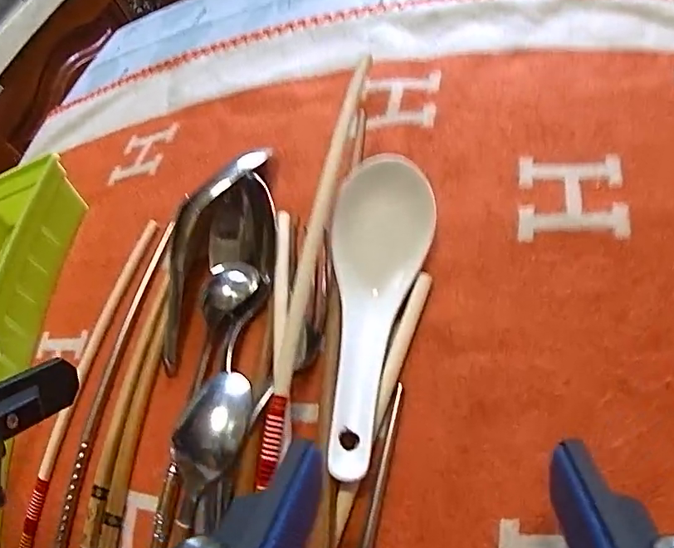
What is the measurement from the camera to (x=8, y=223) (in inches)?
13.70

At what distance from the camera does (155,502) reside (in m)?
0.19

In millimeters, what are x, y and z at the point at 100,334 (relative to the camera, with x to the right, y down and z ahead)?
(-126, 28, 246)

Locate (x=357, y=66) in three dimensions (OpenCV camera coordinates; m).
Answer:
(0.008, -0.117, 0.272)

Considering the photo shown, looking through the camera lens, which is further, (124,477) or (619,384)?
(124,477)

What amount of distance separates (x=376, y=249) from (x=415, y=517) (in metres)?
0.10

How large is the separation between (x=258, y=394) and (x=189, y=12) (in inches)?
16.69

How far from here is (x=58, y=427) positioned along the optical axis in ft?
0.74

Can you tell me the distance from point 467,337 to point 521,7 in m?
0.22

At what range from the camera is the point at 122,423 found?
0.694ft

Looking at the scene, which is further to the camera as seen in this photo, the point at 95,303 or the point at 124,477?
the point at 95,303

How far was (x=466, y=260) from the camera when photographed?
0.637ft

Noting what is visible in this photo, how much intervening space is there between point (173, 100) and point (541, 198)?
0.27 metres

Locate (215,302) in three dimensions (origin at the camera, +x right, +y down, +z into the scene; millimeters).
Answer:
(-53, 12, 218)

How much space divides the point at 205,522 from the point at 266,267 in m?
0.11

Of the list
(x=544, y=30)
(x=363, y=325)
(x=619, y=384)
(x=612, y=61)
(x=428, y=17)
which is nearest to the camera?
(x=619, y=384)

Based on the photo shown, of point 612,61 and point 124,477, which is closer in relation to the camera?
point 124,477

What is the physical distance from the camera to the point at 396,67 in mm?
274

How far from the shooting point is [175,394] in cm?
21.3

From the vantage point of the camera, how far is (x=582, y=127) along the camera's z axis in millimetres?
209

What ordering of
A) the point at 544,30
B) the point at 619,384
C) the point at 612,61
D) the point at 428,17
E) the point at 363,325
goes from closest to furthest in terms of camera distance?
the point at 619,384, the point at 363,325, the point at 612,61, the point at 544,30, the point at 428,17

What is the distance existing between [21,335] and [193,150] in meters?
0.15

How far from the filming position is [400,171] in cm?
20.4
